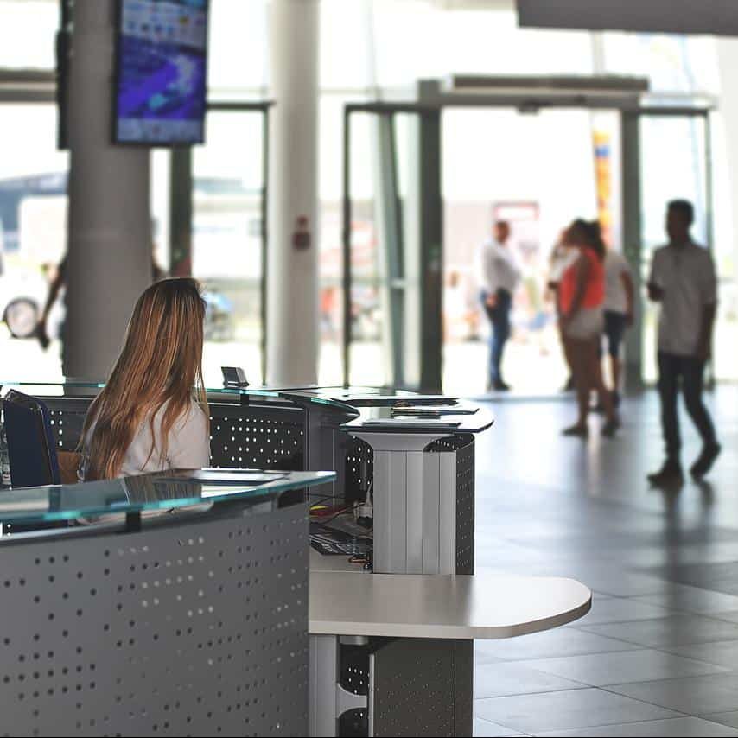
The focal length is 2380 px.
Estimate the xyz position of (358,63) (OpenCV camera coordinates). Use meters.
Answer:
(-0.12, -3.40, 26.48)

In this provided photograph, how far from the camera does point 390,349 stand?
25.8m

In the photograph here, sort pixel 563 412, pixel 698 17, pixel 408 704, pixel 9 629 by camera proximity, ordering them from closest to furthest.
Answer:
pixel 9 629, pixel 408 704, pixel 698 17, pixel 563 412

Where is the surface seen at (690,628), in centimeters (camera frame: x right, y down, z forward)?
(122, 98, 901)

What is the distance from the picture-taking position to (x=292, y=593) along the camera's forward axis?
4978 mm

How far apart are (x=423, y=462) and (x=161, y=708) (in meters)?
1.59

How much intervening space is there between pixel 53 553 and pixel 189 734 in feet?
1.59

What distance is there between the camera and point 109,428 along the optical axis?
625 centimetres

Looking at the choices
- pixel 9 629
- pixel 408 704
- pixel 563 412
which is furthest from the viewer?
pixel 563 412

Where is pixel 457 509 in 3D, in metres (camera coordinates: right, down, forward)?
(0.23, 0.36, 6.06)

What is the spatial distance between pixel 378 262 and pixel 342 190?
930 mm

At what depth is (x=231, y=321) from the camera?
25259 millimetres

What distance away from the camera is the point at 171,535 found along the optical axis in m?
4.64

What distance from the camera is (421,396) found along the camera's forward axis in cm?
777

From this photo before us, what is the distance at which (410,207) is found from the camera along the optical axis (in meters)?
26.0

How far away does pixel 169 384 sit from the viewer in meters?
6.28

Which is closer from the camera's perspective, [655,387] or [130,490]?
[130,490]

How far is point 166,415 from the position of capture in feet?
20.5

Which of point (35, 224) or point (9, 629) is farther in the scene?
point (35, 224)

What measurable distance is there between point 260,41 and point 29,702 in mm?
21875

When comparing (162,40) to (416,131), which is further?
(416,131)

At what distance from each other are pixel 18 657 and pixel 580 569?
21.5 ft

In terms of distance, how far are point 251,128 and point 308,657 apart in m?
20.2
